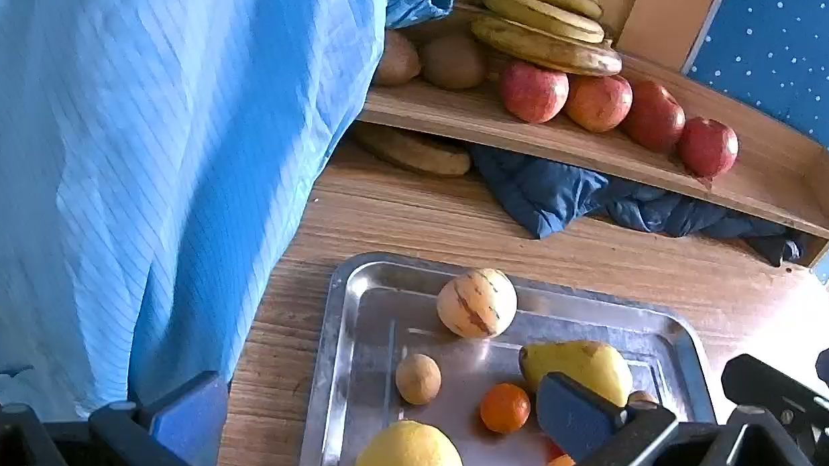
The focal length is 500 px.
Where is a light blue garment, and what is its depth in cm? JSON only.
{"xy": [108, 58], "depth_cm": 13.2}
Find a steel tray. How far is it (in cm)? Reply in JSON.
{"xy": [350, 300], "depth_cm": 29.3}
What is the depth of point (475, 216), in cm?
38.5
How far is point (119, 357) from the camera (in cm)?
21.4
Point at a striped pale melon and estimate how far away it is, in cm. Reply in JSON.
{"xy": [475, 302], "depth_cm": 27.1}
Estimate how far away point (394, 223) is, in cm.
36.0
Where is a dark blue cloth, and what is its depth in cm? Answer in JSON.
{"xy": [612, 200], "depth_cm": 40.1}
